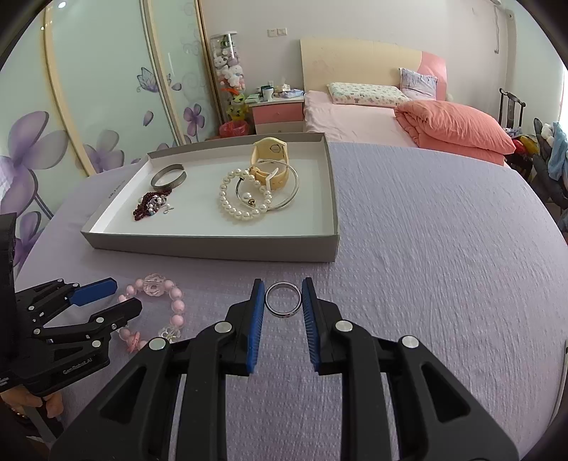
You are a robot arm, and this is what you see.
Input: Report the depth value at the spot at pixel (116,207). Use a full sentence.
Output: Along the camera's viewing axis, the spot at pixel (116,207) is 279 millimetres out.
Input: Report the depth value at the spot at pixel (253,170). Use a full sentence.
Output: Along the camera's viewing axis, the spot at pixel (253,170) is 255 millimetres out.
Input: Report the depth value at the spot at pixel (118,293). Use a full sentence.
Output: Along the camera's viewing axis, the spot at pixel (118,293) is 179 millimetres out.
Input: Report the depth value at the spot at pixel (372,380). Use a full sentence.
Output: Along the camera's viewing axis, the spot at pixel (372,380) is 50 millimetres out.
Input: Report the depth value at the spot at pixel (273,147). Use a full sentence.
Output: Along the camera's viewing axis, the spot at pixel (273,147) is 286 millimetres out.
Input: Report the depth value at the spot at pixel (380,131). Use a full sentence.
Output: Along the camera's viewing axis, the spot at pixel (380,131) is 1078 millimetres out.
